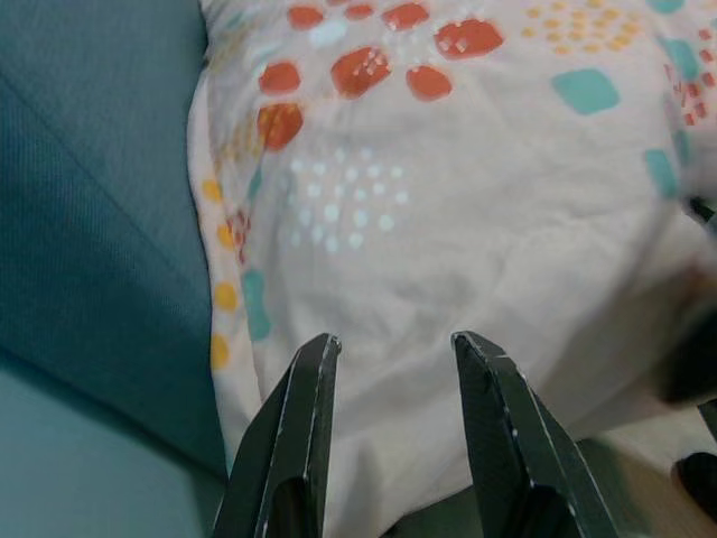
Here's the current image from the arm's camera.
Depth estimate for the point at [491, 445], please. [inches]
3.3 in
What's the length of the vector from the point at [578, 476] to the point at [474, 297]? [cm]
12.8 cm
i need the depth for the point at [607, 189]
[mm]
207 mm
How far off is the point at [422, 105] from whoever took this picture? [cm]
22.4 cm
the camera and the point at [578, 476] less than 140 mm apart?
yes
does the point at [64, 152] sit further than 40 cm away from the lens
no
